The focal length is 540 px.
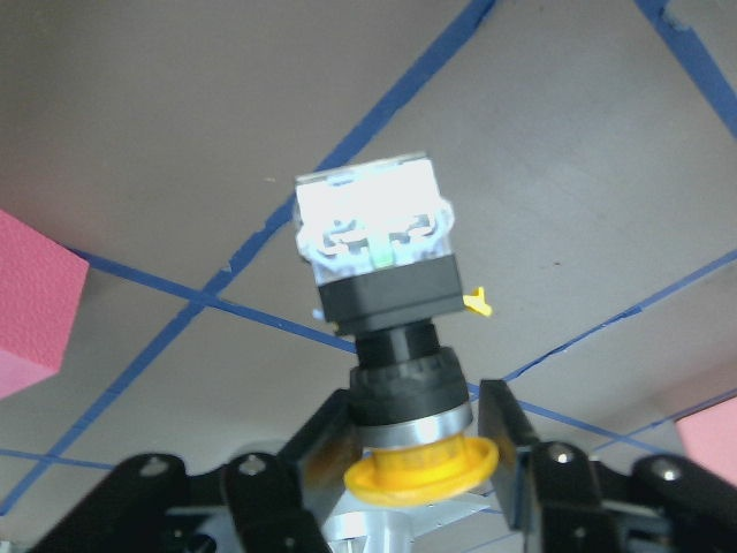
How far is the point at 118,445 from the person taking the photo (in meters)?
0.413

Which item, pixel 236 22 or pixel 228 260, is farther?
pixel 228 260

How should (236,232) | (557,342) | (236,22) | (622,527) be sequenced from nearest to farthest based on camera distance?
(622,527) < (236,22) < (236,232) < (557,342)

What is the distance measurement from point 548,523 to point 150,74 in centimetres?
18.5

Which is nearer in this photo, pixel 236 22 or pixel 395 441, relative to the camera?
pixel 395 441

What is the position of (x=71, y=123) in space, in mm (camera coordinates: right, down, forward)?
(-113, -56, 199)

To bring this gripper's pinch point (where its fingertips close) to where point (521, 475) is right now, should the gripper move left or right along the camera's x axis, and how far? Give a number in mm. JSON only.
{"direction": "right", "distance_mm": 19}

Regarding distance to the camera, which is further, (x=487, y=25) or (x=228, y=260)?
(x=228, y=260)

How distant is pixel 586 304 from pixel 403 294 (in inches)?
10.29

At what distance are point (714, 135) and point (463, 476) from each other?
0.718ft

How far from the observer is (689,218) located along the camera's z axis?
292 mm

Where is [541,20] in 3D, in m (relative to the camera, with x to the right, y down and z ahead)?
(0.059, -0.092, 0.193)

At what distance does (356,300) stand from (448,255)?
0.076ft

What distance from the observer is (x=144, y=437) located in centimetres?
40.8

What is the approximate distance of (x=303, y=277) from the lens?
0.938ft

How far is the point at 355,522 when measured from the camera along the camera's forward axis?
0.578 metres

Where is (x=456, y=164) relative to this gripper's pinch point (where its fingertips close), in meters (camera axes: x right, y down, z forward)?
(0.024, -0.088, 0.080)

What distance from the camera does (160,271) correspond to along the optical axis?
26.7 cm

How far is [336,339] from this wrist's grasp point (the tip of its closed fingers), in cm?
18.1

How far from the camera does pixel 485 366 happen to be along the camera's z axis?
1.293 feet

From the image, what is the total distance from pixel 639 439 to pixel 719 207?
1.204 ft

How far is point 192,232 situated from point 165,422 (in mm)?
204

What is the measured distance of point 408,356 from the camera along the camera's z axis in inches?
4.76

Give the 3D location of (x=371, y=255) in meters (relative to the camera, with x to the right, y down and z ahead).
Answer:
(-0.001, -0.004, 0.120)

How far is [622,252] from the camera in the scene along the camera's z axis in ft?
1.011

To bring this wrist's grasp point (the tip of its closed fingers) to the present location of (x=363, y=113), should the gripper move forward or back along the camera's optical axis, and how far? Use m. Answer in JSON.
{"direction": "forward", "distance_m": 0.054}

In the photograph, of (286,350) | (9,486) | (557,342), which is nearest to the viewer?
(286,350)
